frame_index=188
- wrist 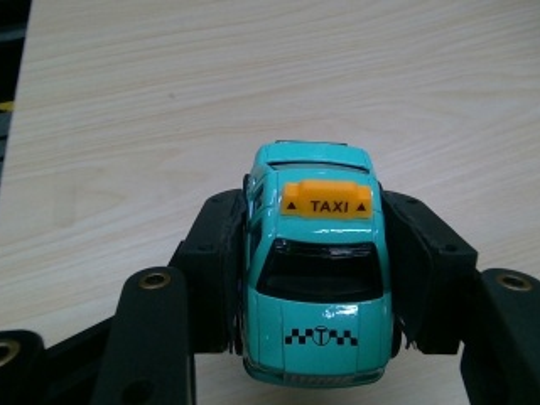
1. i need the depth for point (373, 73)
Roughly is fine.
~22 centimetres
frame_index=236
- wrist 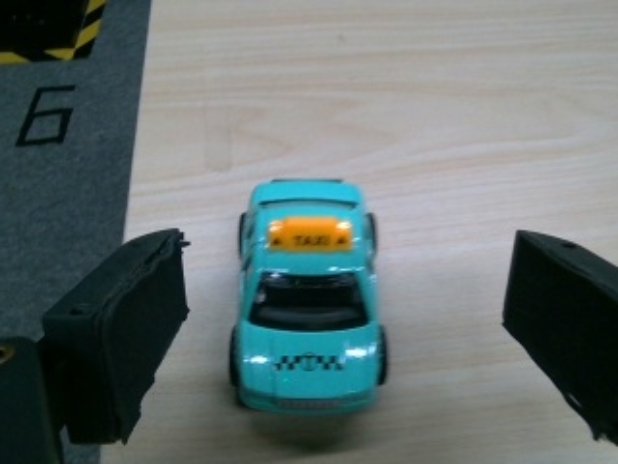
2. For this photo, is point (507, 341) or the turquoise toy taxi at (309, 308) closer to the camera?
the turquoise toy taxi at (309, 308)
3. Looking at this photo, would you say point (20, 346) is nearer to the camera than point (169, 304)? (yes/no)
yes
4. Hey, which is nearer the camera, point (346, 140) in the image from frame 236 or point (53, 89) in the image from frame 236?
point (346, 140) in the image from frame 236
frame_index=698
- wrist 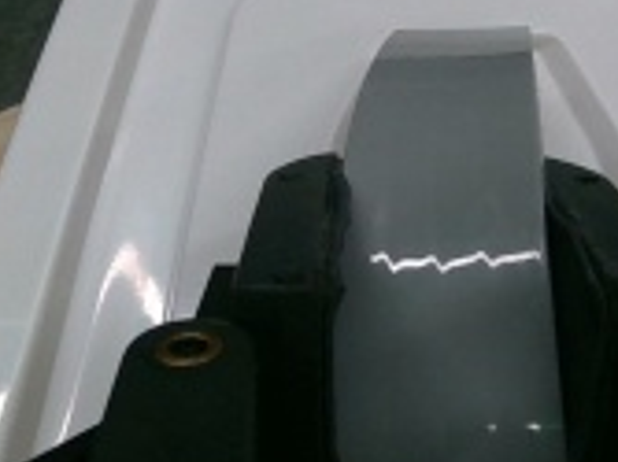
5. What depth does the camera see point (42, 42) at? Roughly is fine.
~126 centimetres
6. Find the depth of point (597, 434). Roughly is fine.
~8 centimetres
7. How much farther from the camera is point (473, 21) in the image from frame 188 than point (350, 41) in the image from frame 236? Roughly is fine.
5 centimetres
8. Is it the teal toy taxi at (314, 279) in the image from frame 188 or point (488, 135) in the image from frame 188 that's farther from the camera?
point (488, 135) in the image from frame 188
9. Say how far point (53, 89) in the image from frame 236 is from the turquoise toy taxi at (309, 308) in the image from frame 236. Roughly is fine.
~123 centimetres
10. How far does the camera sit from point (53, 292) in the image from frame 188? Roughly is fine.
~15 centimetres
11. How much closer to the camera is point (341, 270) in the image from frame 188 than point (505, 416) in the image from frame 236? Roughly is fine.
3 centimetres
